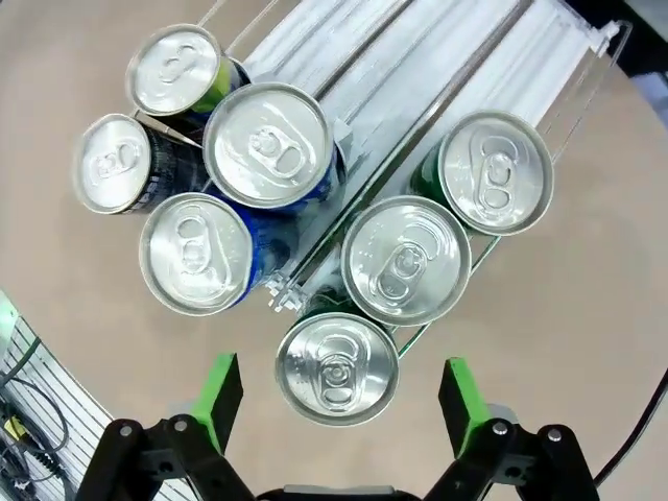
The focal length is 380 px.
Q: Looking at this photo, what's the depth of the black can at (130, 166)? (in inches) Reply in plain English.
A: Estimated at 6.3 inches.
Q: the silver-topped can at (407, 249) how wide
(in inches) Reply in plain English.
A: Around 2.1 inches, I'd say.
